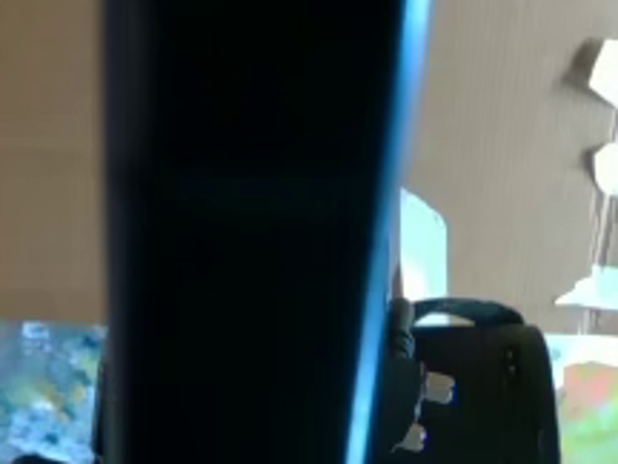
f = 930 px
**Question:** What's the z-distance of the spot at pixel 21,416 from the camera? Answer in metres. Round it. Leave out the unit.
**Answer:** 1.13

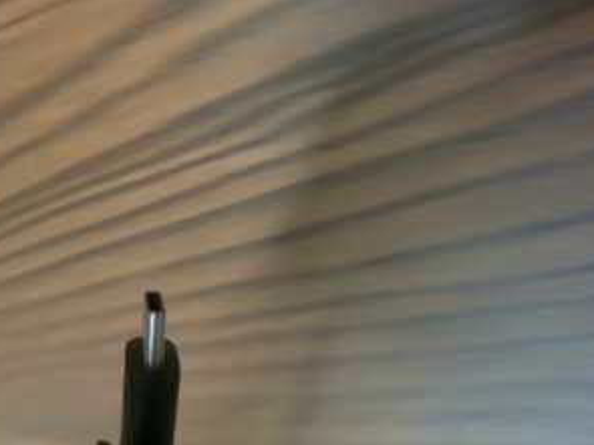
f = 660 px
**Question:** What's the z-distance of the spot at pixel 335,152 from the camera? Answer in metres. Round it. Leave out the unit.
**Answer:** 0.13

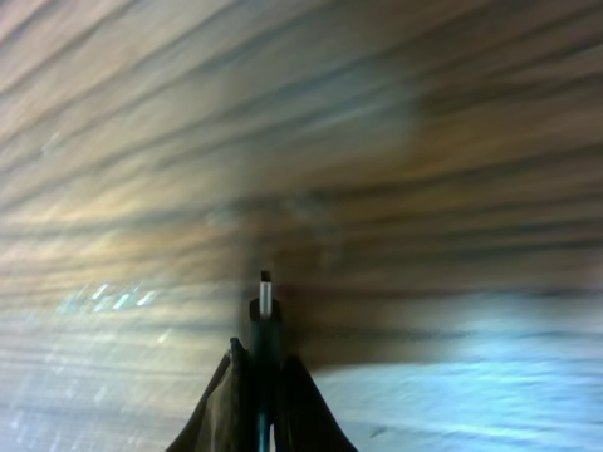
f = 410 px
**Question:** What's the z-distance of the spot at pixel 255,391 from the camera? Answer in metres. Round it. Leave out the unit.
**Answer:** 0.08

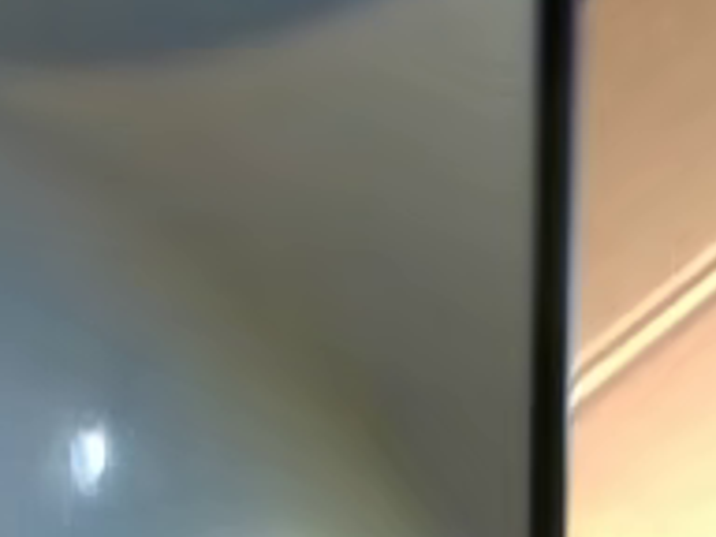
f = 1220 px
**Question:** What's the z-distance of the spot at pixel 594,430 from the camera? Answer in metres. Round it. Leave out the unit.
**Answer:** 0.97

